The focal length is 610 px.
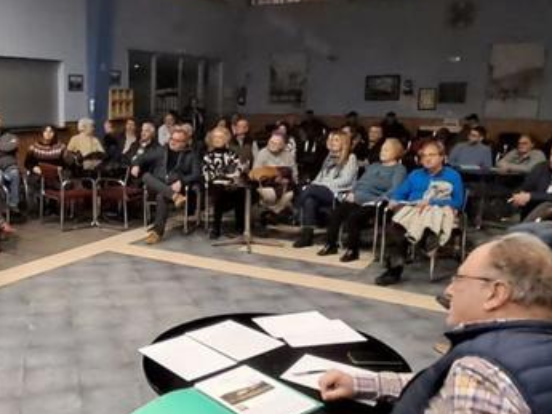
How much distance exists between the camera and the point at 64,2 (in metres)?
8.99

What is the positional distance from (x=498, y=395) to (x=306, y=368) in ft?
2.53

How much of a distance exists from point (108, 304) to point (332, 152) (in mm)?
3238

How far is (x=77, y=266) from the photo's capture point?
5095mm

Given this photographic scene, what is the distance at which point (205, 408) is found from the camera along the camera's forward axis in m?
1.56

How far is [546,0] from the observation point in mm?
11636

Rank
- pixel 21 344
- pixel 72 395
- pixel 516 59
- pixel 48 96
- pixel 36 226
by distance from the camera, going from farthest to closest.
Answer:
pixel 516 59
pixel 48 96
pixel 36 226
pixel 21 344
pixel 72 395

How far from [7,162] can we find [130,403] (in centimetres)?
506

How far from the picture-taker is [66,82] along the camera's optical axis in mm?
9159

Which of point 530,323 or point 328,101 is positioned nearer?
point 530,323

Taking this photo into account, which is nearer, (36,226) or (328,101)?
(36,226)

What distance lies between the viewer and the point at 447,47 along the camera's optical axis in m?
12.3

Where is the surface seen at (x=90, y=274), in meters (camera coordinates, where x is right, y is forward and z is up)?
(-1.57, 4.87, -0.56)

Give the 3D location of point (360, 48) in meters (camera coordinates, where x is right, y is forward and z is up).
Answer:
(1.53, 12.80, 3.08)

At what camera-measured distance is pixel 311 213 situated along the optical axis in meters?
6.39

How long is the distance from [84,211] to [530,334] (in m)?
6.72

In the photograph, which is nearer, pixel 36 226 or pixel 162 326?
pixel 162 326

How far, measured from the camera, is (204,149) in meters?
7.58

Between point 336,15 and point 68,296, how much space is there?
10.0m

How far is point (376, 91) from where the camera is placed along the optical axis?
12.8m

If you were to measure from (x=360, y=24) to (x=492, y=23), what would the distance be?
7.54 feet

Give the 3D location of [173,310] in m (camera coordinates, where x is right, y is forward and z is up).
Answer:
(-0.73, 4.13, -0.73)

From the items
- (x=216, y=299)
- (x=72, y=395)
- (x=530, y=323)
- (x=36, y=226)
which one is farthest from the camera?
(x=36, y=226)
